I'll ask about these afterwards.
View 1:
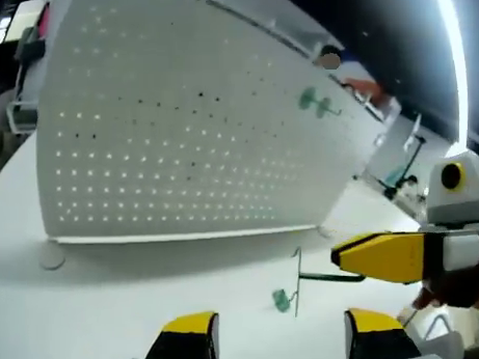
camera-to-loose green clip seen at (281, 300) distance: 331 mm.
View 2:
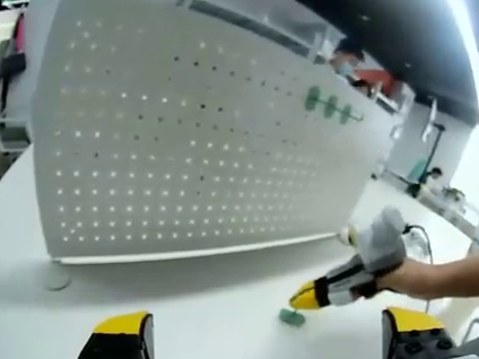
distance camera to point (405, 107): 4004 mm.
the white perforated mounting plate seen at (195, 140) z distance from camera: 320 mm.
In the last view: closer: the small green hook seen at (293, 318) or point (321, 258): The small green hook seen at (293, 318).
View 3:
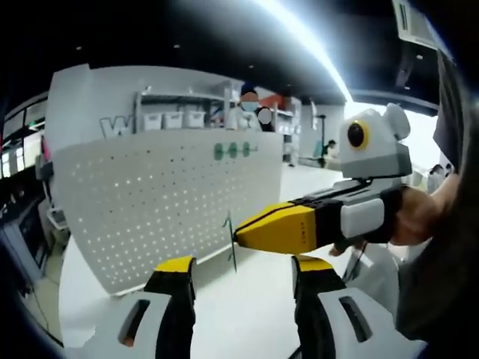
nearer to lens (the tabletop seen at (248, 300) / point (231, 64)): The tabletop seen at (248, 300).
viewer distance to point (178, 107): 2488 mm.
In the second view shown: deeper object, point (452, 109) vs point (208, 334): Point (452, 109).
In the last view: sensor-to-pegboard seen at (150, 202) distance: 298 mm.
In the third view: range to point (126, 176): 251 mm.
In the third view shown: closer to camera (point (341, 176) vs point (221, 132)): Point (221, 132).
